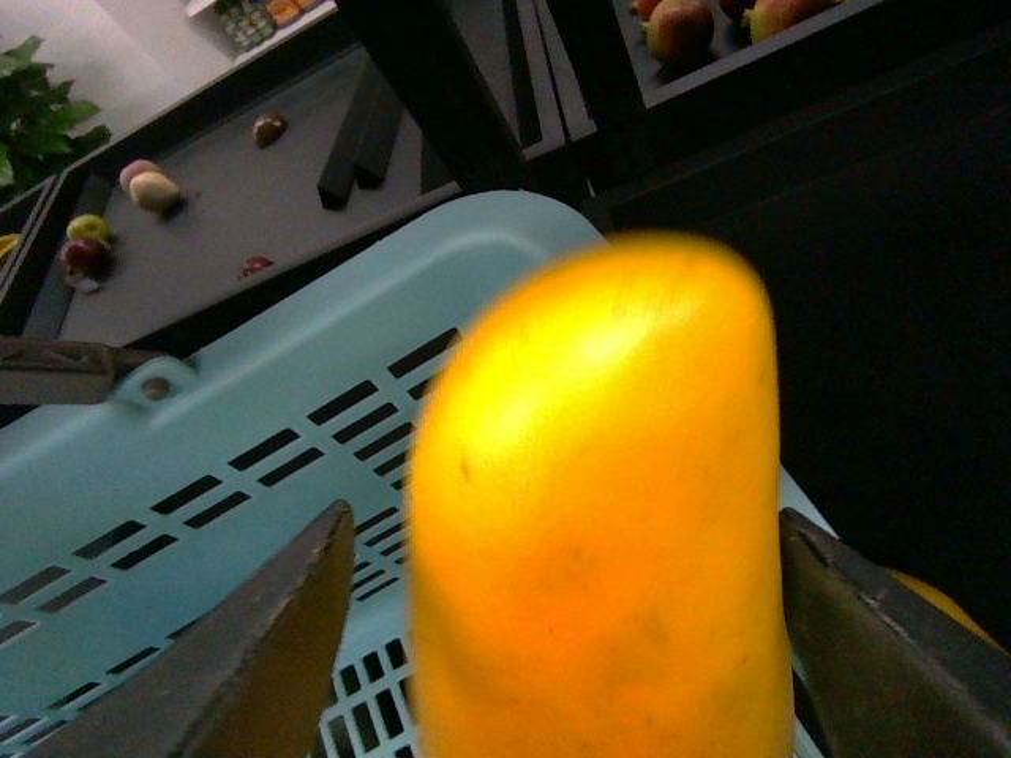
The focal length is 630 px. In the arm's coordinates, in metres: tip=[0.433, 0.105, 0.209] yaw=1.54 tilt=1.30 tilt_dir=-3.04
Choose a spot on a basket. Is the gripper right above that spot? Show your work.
Basket: pixel (142, 506)
Where the gripper would land: (555, 527)
Gap right in the picture ~ -0.145 m
Gap up in the picture ~ 0.054 m
Picture right, in the arm's axes = (cos(yaw), sin(yaw)) = (cos(1.54), sin(1.54)) = (0.031, 1.000)
Picture up, in the arm's axes = (-sin(yaw), cos(yaw)) = (-1.000, 0.031)
Move = gap right * picture right + gap up * picture up = -0.145 * (0.031, 1.000) + 0.054 * (-1.000, 0.031) = (-0.058, -0.143) m
Target = tip + move = (0.433, 0.105) + (-0.058, -0.143) = (0.375, -0.038) m
Length of the move = sqrt((-0.058)**2 + (-0.143)**2) = 0.154 m
Lined up (within 0.02 m)? 0.154 >= 0.02, so no
